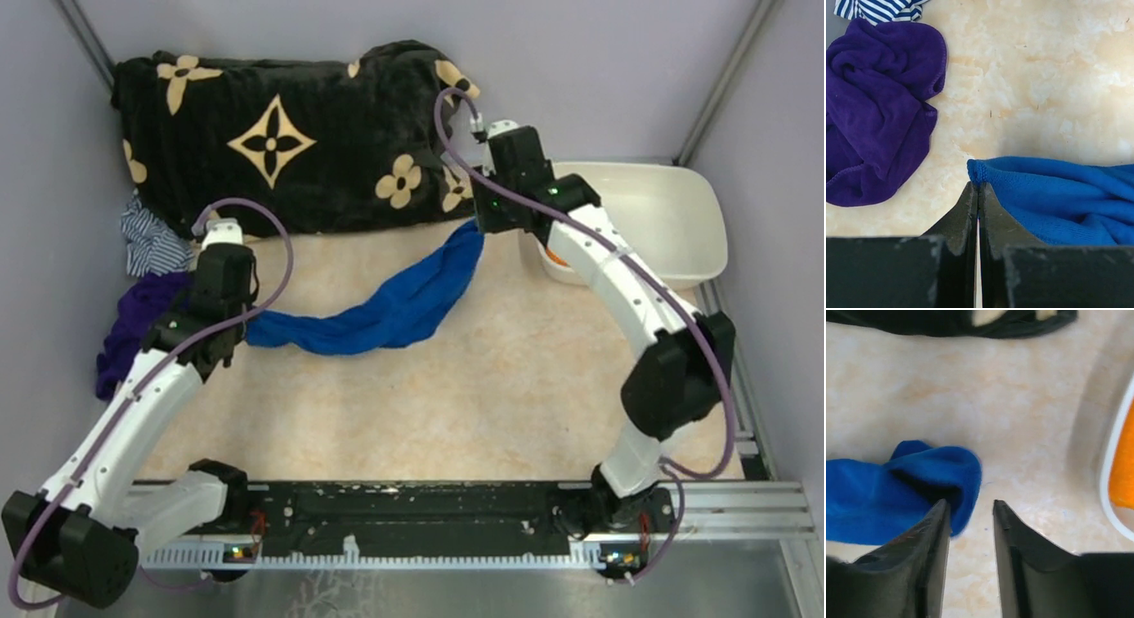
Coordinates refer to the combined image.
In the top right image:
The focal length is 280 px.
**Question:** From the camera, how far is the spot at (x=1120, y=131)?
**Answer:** Approx. 303 mm

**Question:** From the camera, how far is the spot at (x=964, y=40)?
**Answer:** Approx. 352 mm

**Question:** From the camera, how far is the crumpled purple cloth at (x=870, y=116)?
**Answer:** Approx. 318 mm

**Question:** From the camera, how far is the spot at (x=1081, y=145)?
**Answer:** Approx. 310 mm

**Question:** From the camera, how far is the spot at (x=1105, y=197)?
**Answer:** Approx. 267 mm

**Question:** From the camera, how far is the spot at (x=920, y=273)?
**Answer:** Approx. 31 mm

